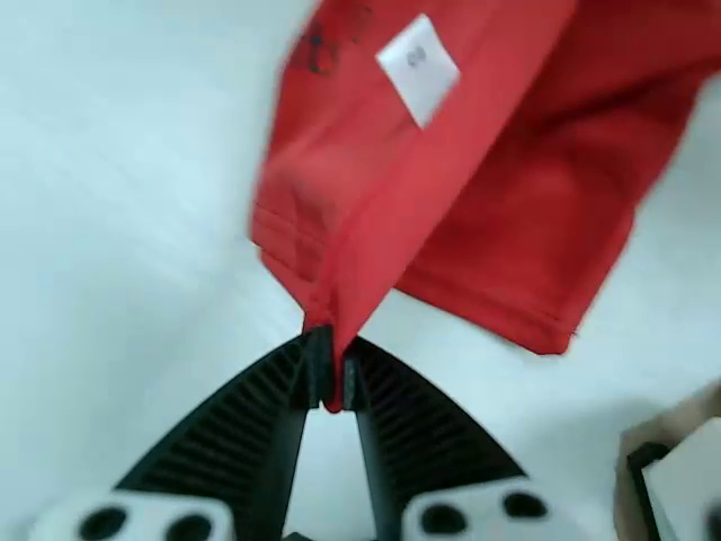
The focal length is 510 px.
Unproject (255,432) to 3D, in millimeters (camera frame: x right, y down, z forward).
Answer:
(-19, 30, 95)

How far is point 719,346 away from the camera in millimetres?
228

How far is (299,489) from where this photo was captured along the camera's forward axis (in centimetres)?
29.5

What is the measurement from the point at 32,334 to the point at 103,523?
27.7 cm

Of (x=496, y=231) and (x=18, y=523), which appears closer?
(x=496, y=231)

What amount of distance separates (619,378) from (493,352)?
2.29 inches

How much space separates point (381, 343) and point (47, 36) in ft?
0.738

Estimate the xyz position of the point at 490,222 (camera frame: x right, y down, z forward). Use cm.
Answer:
(5.8, -2.2, 22.6)

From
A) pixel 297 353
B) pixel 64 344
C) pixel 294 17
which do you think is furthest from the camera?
pixel 64 344

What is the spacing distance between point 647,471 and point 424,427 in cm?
20.6

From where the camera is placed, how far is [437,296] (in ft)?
0.803

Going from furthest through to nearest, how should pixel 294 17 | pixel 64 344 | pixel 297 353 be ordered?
pixel 64 344 → pixel 294 17 → pixel 297 353

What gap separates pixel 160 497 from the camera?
76 millimetres

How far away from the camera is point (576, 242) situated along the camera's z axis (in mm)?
222

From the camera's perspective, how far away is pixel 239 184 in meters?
0.252

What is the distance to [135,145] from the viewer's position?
0.257 meters

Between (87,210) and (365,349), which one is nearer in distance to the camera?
(365,349)

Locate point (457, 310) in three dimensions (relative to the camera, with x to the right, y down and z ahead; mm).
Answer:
(47, 19, 245)

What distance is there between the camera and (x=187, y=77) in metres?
0.243

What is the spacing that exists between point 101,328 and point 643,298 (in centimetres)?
28.1

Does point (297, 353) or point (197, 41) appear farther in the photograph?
point (197, 41)

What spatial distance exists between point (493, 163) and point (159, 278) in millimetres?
182

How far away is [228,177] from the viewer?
25.2cm
